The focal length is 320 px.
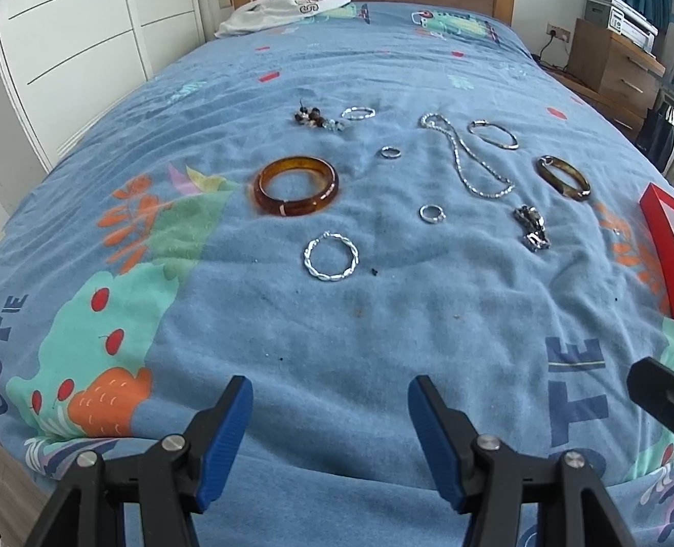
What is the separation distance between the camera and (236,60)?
635mm

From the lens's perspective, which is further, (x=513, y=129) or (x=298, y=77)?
(x=298, y=77)

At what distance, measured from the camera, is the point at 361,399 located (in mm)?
164

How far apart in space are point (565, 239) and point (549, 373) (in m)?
0.132

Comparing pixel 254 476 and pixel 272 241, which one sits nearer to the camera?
pixel 254 476

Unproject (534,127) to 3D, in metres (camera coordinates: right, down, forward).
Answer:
(0.300, -0.230, 0.373)

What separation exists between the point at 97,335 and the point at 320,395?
0.188 m

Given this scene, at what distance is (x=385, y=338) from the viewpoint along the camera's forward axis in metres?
0.186

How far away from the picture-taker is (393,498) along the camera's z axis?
0.128 meters

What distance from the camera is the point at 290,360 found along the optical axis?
0.181 m

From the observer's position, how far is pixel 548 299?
0.644ft

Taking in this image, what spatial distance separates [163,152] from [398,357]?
1.196ft

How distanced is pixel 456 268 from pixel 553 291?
0.084 metres

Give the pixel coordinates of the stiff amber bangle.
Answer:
[295, 184]

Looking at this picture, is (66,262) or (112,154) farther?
(112,154)

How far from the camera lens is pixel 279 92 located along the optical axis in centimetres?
40.8

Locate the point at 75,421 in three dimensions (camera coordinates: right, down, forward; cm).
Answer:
(-18.9, 10.1, 14.7)

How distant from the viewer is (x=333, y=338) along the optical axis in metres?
0.189
